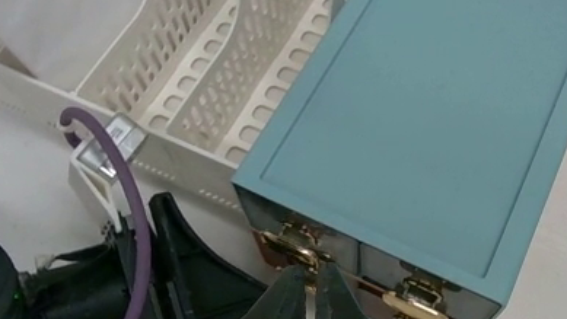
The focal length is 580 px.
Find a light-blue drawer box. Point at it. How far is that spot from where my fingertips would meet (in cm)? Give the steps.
Where the fingertips would meet: at (311, 276), depth ≈ 14.9 cm
Light-blue drawer box: at (414, 140), depth ≈ 33.0 cm
Forward = object depth - fingertip depth = 33.0 - 14.9 = 18.1 cm
Right of the fingertips ≈ 5.2 cm
Down from the fingertips ≈ -5.5 cm
Total distance = √(forward² + right² + down²) = √(18.1² + 5.2² + (-5.5)²) = 19.6 cm
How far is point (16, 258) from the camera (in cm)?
46.4
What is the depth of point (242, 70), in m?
0.483
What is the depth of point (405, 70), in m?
0.350
